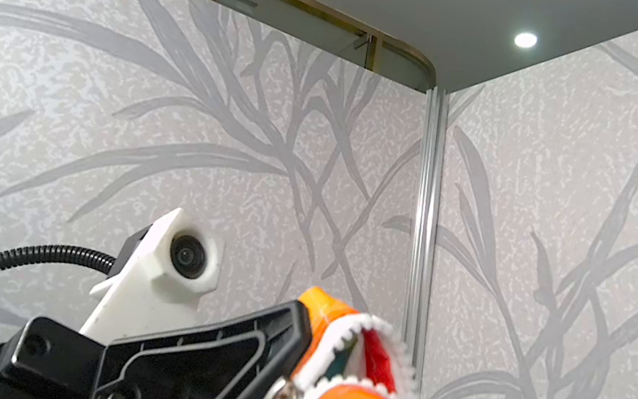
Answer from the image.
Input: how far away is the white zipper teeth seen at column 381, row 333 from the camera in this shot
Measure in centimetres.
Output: about 12.6 cm
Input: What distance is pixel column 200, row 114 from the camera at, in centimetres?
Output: about 72.7 cm
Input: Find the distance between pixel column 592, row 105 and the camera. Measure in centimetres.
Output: about 65.6 cm
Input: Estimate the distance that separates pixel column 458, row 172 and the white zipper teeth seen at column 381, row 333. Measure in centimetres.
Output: about 78.1 cm
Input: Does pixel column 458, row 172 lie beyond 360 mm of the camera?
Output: yes
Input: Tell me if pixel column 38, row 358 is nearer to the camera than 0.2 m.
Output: yes
